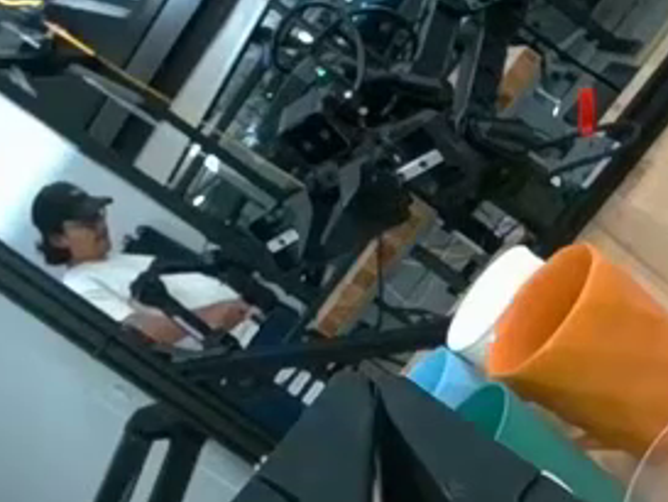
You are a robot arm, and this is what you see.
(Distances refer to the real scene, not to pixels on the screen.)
The spot at pixel (446, 380) from the spot at pixel (150, 72), distance?
346.2 cm

Determine whether the spot at pixel (275, 373) is positioned at a distance of less than 100 cm from the camera.
yep

Work out how far the spot at pixel (493, 143) is from the camera's viewpoint.
71.0 cm

Find out if the spot at pixel (652, 106) is farther than 200 cm from the camera
nope

